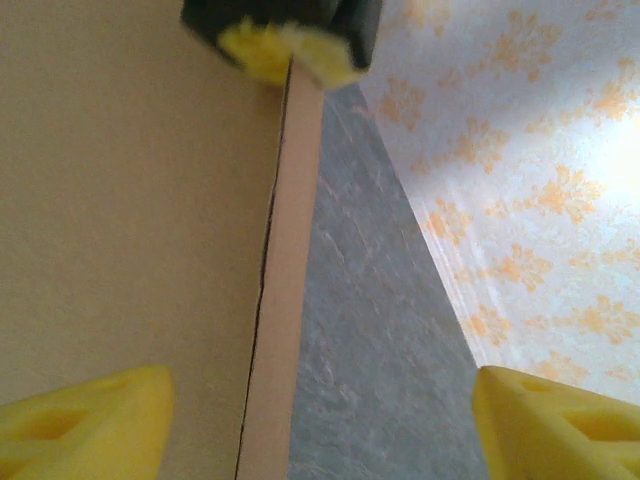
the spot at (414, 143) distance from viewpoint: 42.7 cm.
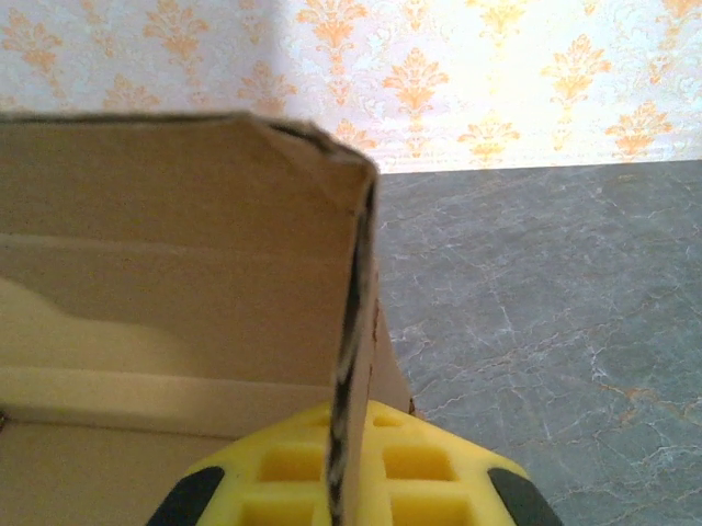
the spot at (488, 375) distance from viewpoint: 27.7 cm.
